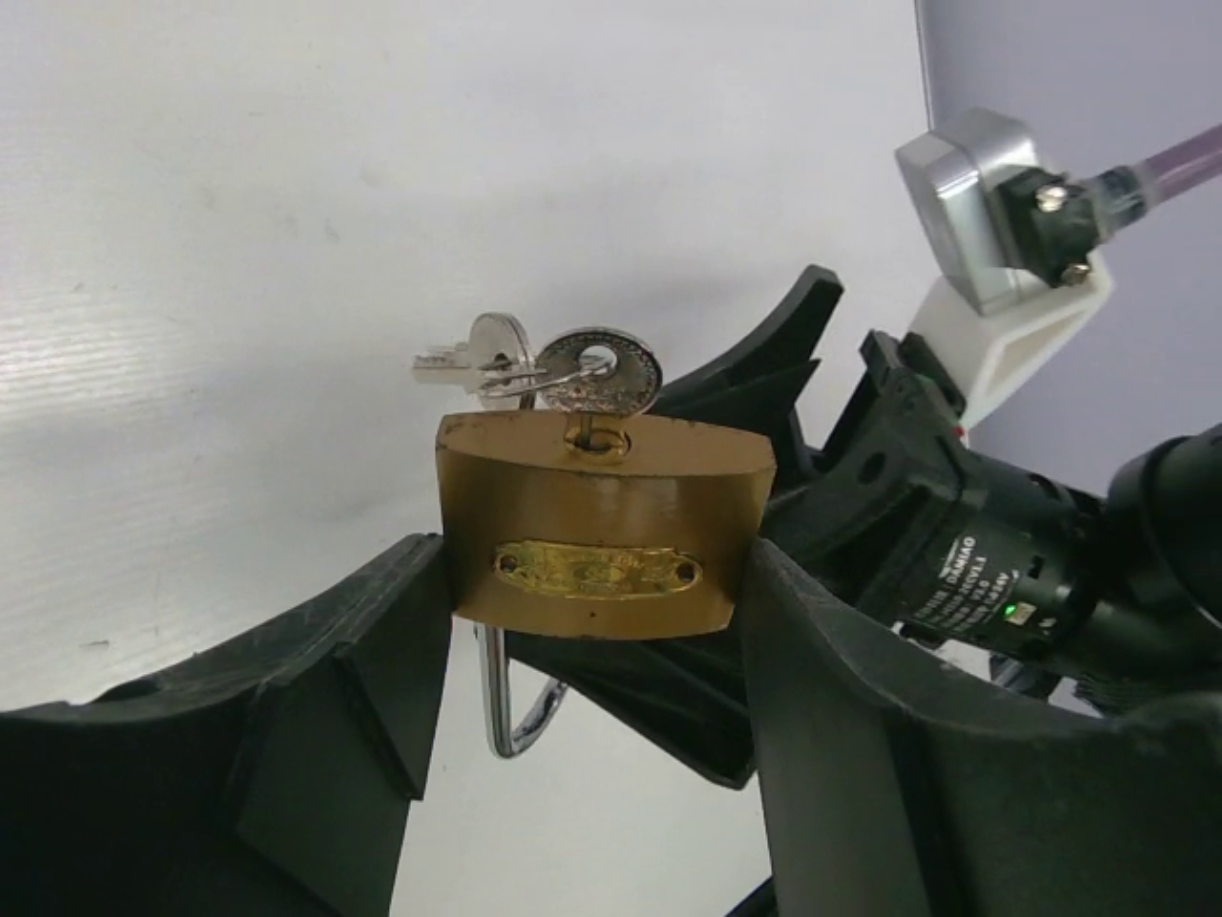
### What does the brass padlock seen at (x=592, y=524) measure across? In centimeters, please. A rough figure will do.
About 4 centimeters.

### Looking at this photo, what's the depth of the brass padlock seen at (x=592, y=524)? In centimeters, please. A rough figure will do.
About 12 centimeters.

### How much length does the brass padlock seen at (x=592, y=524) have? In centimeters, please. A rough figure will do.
About 5 centimeters.

